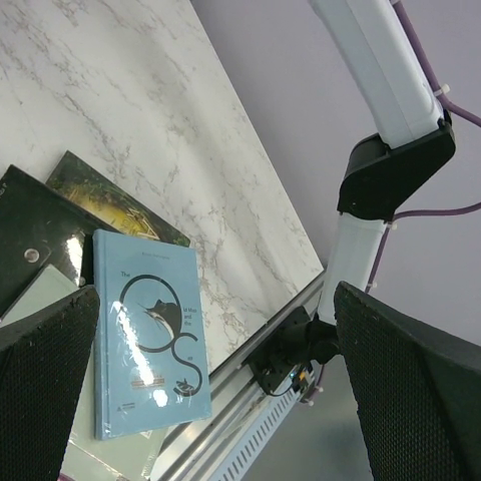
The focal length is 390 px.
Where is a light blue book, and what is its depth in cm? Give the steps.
Pixel: (150, 366)
Edge pixels: (147, 240), (154, 428)
Apparent size = √((154 − 147)² + (428 − 240)²) = 188 px
Actual size ≈ 21.2 cm
Distance = focal length × actual size / apparent size = 390 × 21.2 / 188 = 44.0 cm
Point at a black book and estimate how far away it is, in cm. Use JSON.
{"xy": [26, 227], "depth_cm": 40.8}
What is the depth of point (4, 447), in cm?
8.4
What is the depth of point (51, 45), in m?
0.561
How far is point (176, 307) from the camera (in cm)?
48.3
